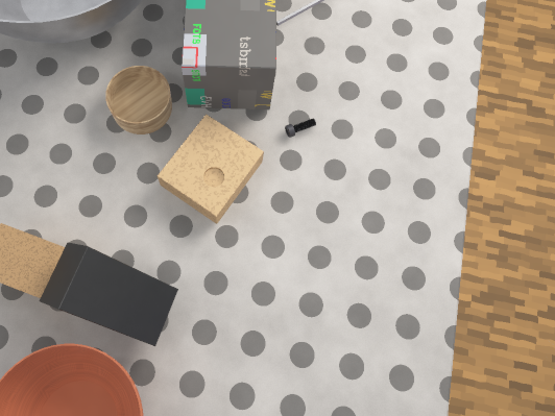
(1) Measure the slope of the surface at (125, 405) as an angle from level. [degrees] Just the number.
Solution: 48
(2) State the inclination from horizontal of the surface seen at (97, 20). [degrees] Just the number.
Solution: 76
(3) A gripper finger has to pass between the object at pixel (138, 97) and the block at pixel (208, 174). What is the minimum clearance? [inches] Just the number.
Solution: 1.3
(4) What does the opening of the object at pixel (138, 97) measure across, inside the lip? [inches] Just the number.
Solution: 2.3
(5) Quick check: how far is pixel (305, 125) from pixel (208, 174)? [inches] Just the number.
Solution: 4.3
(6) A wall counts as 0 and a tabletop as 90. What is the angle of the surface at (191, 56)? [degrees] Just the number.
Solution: 90
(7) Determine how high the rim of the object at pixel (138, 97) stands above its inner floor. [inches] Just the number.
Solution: 1.0
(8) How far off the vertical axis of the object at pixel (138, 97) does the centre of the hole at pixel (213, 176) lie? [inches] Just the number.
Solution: 4.3
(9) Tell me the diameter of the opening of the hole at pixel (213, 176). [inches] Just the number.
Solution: 0.7
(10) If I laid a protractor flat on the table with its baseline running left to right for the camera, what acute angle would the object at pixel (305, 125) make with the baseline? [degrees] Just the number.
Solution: 23
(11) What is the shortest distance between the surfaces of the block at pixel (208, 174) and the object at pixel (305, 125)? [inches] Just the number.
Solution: 1.4
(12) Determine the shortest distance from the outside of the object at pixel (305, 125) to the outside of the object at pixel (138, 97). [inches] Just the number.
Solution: 4.4
